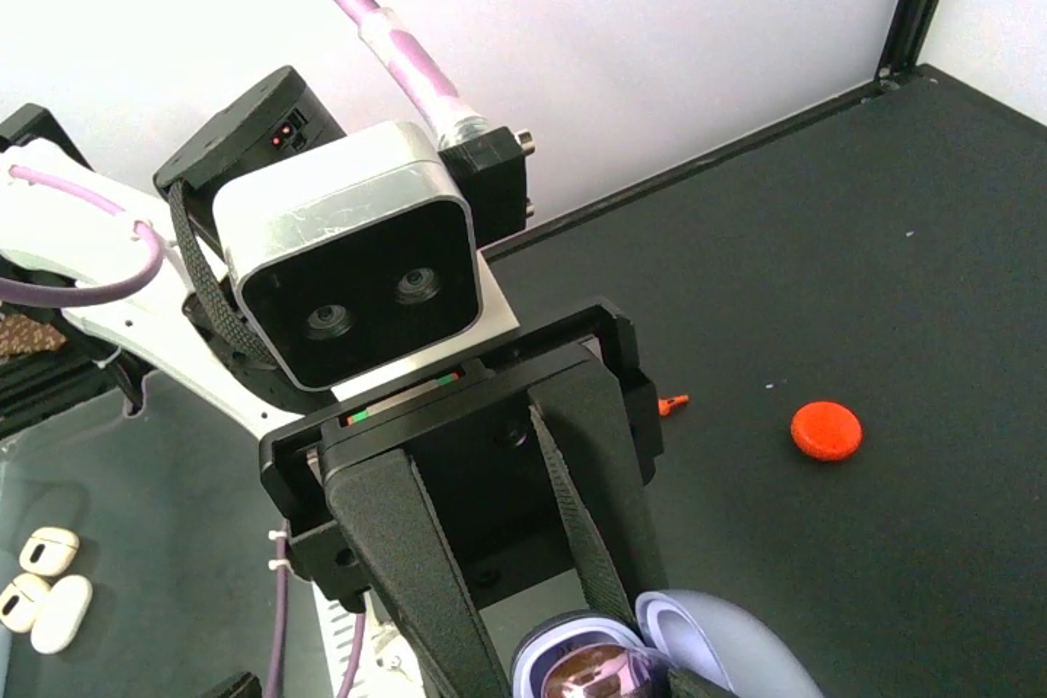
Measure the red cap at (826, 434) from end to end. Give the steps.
Real span ~ 4.9 cm
Edge pixels: (826, 402), (826, 460)
Span in the image = 460 - 402 = 58 px
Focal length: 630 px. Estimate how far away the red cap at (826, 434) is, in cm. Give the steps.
Depth = focal length * real span / span in the image = 630 * 4.9 / 58 = 53.2 cm
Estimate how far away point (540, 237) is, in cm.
73.9
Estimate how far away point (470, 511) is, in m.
0.164
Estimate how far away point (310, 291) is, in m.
0.110
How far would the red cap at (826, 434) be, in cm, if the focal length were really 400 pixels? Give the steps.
Depth = focal length * real span / span in the image = 400 * 4.9 / 58 = 33.8 cm
